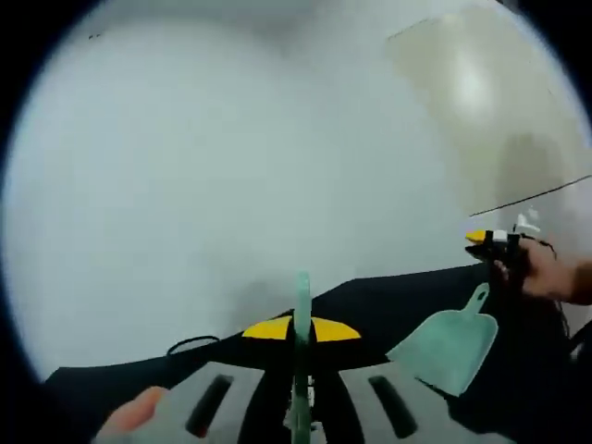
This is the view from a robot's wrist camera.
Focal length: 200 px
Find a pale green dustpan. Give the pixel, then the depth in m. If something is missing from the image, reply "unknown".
449,347, 0.179 m
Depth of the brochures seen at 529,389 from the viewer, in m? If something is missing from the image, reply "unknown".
unknown
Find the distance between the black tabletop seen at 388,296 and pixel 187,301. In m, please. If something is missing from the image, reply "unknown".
~0.545 m
